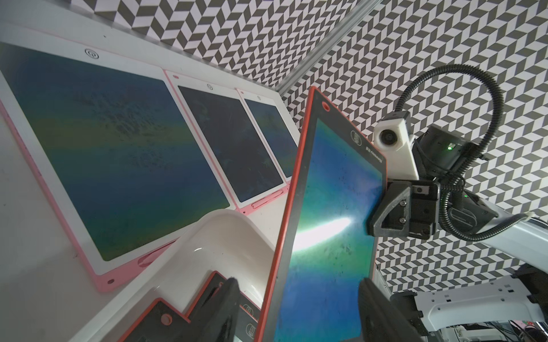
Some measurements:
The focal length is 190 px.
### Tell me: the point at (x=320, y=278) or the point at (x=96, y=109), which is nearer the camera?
the point at (x=320, y=278)

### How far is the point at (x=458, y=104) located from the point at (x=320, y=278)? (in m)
0.729 m

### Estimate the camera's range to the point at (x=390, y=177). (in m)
0.253 m

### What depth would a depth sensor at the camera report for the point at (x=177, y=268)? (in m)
0.236 m

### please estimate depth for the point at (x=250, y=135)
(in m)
0.494 m

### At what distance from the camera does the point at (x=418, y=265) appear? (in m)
0.737 m

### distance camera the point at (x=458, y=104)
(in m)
0.589 m

